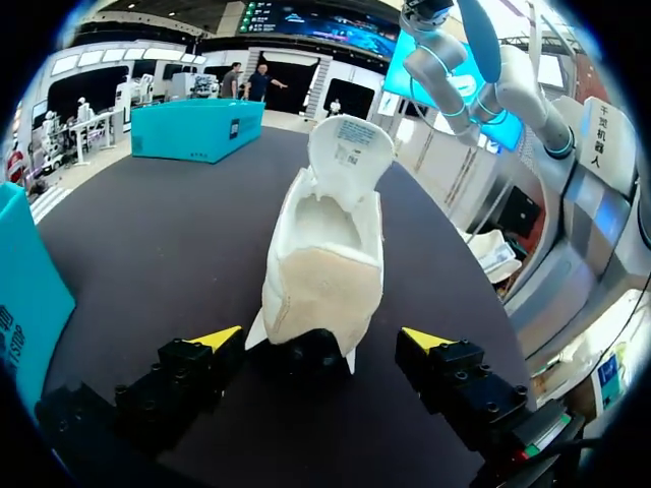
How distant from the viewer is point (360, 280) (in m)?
0.095

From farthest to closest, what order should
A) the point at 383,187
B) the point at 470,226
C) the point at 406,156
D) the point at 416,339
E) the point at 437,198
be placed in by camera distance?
the point at 406,156, the point at 437,198, the point at 470,226, the point at 383,187, the point at 416,339

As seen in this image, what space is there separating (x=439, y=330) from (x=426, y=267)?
4.83 inches

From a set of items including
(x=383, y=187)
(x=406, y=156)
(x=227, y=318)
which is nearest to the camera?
(x=227, y=318)

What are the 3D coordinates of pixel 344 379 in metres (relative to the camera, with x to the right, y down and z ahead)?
(0.018, 0.113, 0.162)

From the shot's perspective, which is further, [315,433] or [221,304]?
[221,304]

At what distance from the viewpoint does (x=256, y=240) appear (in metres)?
0.269

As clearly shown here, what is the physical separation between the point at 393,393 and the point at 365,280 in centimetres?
14.2

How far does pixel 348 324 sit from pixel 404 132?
658.5 centimetres

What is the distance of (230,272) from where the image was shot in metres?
0.217

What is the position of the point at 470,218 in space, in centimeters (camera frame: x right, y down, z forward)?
(140.1, -29.8, 168.8)

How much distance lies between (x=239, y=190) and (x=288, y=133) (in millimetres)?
649

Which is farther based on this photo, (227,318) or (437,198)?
(437,198)

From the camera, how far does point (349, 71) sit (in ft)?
17.459

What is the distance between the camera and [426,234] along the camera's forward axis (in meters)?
0.423

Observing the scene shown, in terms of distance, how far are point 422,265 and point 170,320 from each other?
1.152 feet

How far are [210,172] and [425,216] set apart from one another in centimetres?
51.9

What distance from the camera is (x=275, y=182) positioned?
1.355 ft

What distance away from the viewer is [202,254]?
0.732 ft

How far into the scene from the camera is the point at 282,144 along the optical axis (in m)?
0.670

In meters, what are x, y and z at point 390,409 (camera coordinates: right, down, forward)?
(0.059, 0.141, 0.145)

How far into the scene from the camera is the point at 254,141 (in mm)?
633

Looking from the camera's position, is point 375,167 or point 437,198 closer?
point 375,167
